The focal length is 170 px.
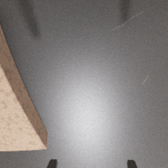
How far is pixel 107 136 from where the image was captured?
0.186 metres

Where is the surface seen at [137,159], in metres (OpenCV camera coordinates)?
(0.086, 0.120, 0.238)

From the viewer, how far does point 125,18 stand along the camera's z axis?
10.3 cm

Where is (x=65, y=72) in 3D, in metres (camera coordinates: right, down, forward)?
(-0.015, -0.009, 0.128)

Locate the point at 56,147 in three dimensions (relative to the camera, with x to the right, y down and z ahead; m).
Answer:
(-0.034, 0.078, 0.196)

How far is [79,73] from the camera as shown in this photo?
12.9 cm

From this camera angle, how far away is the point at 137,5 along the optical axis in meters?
0.097

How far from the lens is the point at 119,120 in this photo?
0.169m

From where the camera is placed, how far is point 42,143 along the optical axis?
0.151 m

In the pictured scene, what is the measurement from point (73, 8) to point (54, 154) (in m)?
0.183

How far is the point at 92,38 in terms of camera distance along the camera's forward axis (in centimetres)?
11.2

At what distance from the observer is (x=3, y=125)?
0.430ft

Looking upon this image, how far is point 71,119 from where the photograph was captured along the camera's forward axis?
0.163m
